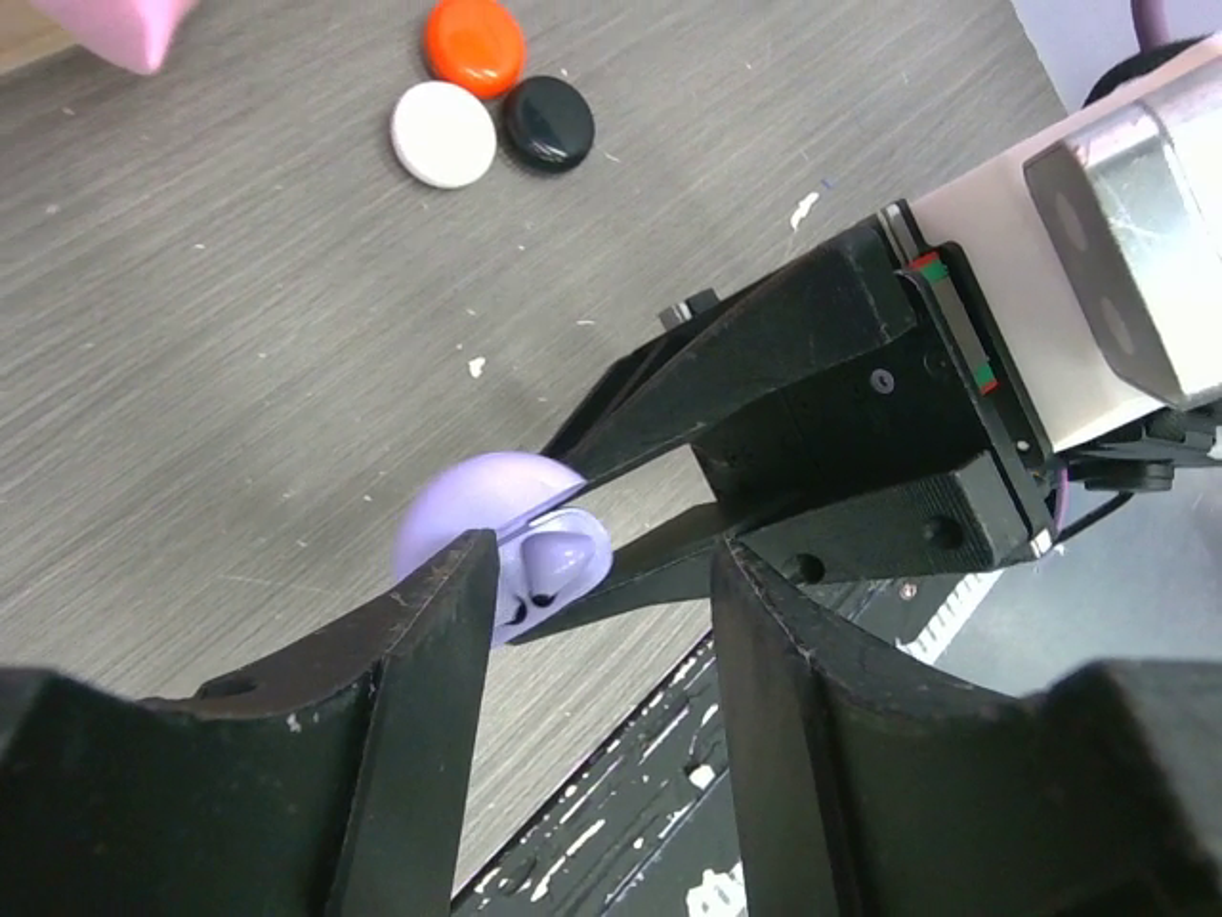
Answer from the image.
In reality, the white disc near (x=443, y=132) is 0.049 m wide.
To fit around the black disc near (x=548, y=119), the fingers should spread 0.046 m.
